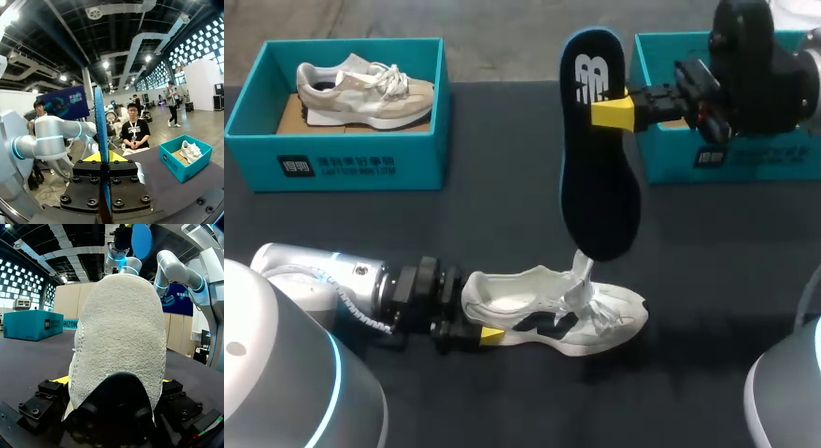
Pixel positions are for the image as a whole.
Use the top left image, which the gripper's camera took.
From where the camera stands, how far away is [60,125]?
14.54 inches

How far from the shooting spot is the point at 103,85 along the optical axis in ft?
23.394

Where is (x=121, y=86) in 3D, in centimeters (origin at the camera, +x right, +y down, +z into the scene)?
(74.0, -190.1, 731.1)

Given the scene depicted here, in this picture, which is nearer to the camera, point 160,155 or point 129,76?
point 160,155

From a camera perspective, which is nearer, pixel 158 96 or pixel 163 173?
pixel 163 173

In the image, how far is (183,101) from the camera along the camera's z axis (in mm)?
5497

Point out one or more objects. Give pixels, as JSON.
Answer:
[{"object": "insole", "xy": [100, 140]}]

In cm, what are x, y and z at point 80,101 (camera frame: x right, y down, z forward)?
(-62.0, -20.7, 183.7)

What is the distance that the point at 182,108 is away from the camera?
5.563m

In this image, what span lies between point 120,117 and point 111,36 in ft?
14.692

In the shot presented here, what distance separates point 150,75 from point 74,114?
291.39 inches

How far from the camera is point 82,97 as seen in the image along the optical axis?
1.851m

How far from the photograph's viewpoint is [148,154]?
2.818 ft

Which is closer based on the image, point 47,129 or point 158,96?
point 47,129

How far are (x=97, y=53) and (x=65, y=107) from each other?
5.338 m

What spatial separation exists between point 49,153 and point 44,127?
0.106 m

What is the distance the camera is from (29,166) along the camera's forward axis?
13.83 inches

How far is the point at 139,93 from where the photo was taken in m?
6.996
